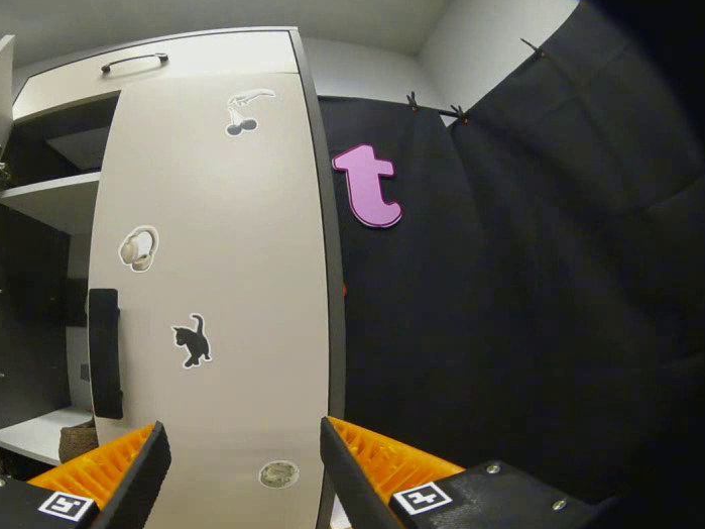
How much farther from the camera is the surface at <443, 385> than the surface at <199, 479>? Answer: 0.529 m
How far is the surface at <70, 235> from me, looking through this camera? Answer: 0.528 m
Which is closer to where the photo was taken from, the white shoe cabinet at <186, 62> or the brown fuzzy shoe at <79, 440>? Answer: The brown fuzzy shoe
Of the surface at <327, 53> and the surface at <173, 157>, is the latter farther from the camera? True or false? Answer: False
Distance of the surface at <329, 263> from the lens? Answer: 0.328 m
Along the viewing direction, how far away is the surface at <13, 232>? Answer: 0.328 m
